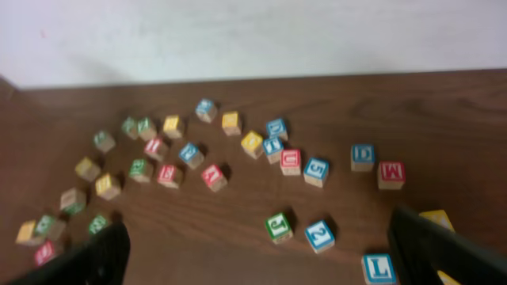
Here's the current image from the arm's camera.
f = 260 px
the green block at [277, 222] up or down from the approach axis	down
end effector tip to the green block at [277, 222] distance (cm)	28.4
